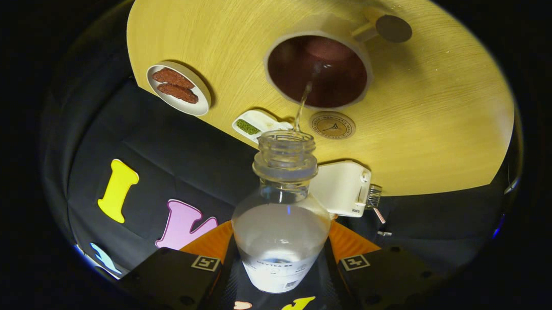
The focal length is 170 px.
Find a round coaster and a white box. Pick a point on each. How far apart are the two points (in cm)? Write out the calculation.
Round coaster: pixel (332, 125), depth ≈ 31.9 cm
White box: pixel (342, 188), depth ≈ 37.3 cm
Gap in the image plane ≈ 16.7 cm
Depth gap = 37.3 − 31.9 = 5.4 cm
Distance = √(gap in the image plane² + depth gap²) = √(16.7² + 5.4²) = 17.6 cm
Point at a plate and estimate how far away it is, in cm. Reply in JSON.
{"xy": [179, 88], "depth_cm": 32.7}
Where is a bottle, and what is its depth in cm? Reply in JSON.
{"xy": [282, 227], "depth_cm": 8.5}
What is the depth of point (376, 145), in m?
0.34
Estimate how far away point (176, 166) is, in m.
0.54
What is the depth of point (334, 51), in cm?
15.3
